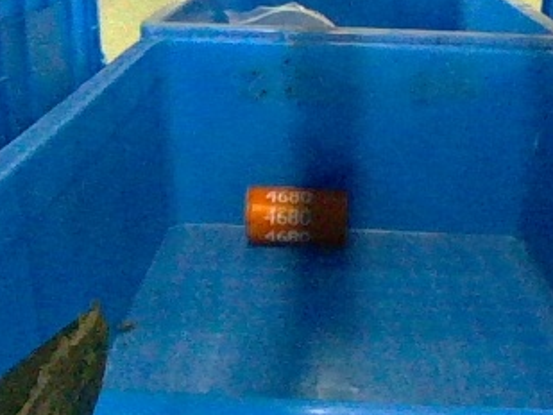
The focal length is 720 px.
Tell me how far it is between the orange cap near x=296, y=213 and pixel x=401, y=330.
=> around 0.122 m
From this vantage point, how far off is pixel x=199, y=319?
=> around 0.479 m
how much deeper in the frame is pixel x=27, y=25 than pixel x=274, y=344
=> around 0.311 m
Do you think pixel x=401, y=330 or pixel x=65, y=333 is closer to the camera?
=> pixel x=65, y=333
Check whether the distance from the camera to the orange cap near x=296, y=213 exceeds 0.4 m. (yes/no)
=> yes
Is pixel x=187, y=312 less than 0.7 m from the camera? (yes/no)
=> yes
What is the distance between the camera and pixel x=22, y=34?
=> around 0.753 m
